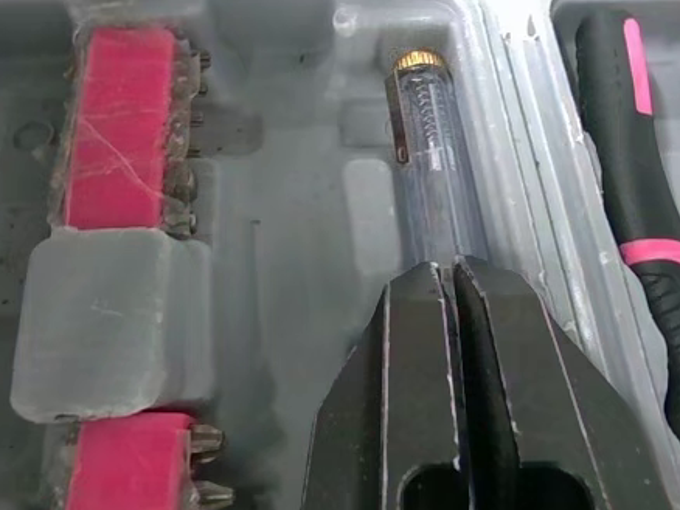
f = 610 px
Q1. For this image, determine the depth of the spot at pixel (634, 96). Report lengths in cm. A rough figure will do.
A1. 12

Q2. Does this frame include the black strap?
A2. no

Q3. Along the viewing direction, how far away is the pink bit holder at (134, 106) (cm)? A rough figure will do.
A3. 12

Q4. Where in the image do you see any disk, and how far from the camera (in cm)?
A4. not in view

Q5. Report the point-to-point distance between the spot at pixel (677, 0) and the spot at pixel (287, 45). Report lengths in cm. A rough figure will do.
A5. 9

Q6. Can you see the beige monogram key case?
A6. no

